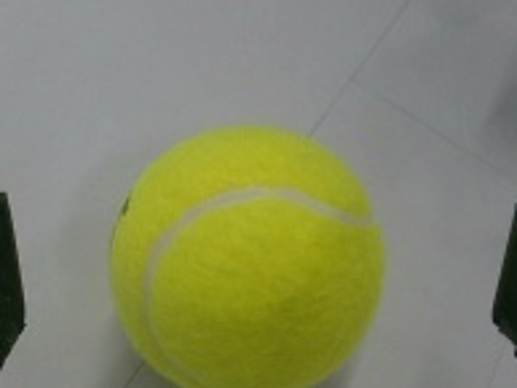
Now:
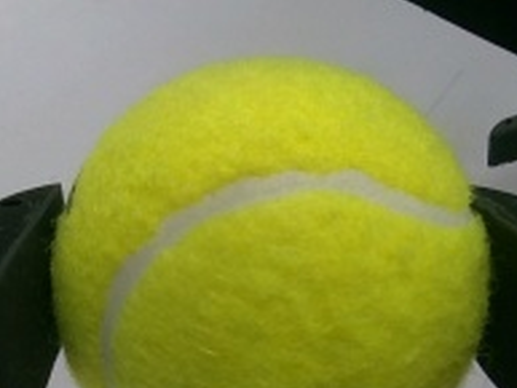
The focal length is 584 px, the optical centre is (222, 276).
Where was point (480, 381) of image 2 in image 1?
out of view
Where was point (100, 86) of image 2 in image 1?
out of view
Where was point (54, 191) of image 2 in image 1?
on the gripper
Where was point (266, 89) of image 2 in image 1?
moved
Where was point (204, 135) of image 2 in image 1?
moved
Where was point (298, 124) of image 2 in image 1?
moved
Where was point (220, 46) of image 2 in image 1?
out of view
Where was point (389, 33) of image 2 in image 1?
out of view
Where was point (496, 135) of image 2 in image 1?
out of view
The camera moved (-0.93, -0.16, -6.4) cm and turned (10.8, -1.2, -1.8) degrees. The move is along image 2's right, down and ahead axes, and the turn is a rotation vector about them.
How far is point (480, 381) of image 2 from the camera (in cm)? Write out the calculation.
Same point in image 1: out of view, so can't triangulate
Estimated depth ≈ 25.9 cm
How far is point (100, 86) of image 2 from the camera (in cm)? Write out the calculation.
Same point in image 1: out of view, so can't triangulate
Estimated depth ≈ 32.6 cm
